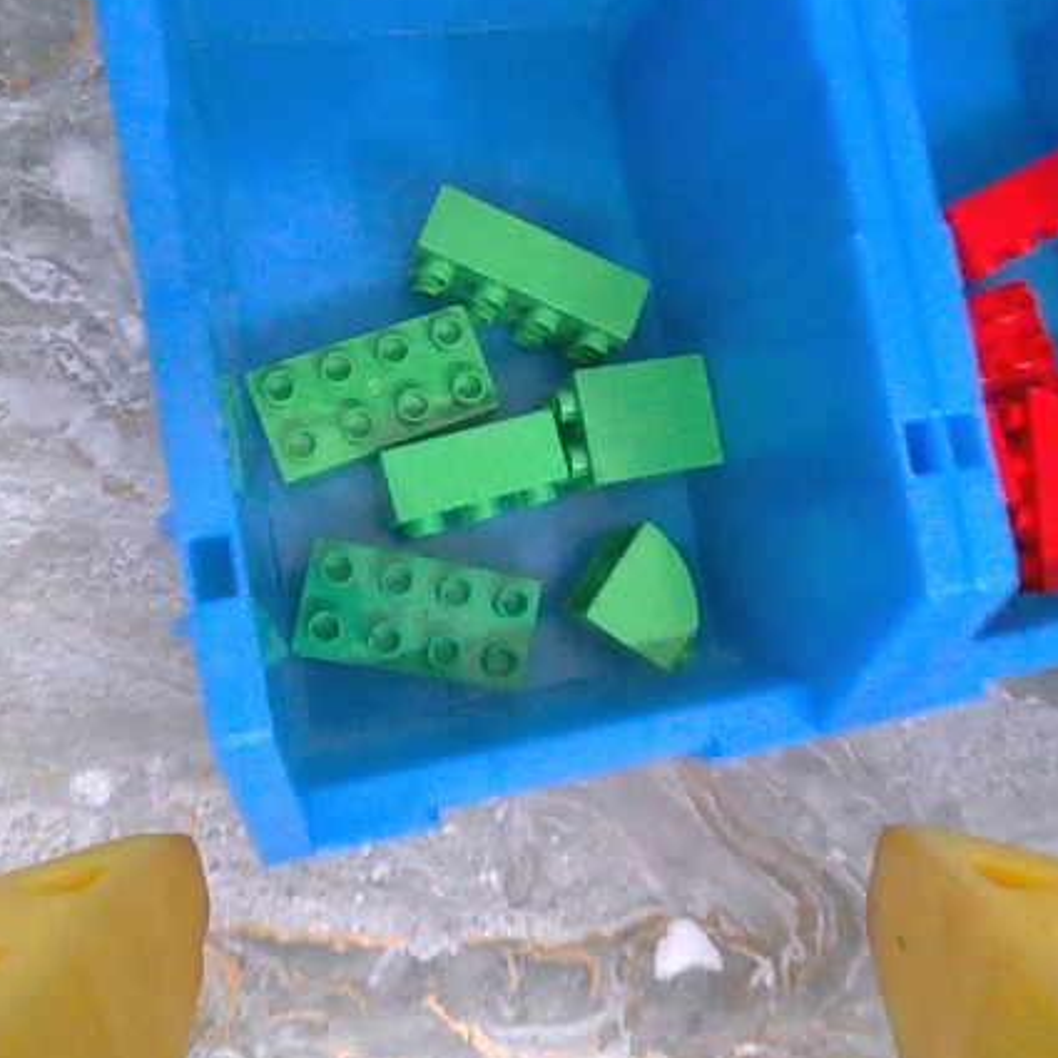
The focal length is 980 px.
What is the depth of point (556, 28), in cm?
30.7
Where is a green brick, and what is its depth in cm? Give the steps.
Location: (349, 399)
Edges: (265, 429), (478, 353)
Size in the image = √((478 - 265)² + (429 - 353)²) = 226 px
Actual size ≈ 6.2 cm
Distance = focal length × actual size / size in the image = 980 × 6.2 / 226 = 26.9 cm
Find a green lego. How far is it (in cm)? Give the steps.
Location: (521, 275)
Edges: (421, 233), (631, 334)
Size in the image = √((631 - 421)² + (334 - 233)²) = 233 px
Actual size ≈ 6.4 cm
Distance = focal length × actual size / size in the image = 980 × 6.4 / 233 = 26.9 cm
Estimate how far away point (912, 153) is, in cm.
20.6
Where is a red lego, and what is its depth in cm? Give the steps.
Location: (1051, 195)
Edges: (1015, 172), (1050, 238)
Size in the image = √((1050 - 1015)² + (238 - 172)²) = 75 px
Actual size ≈ 2.4 cm
Distance = focal length × actual size / size in the image = 980 × 2.4 / 75 = 31.4 cm
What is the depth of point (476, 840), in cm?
28.6
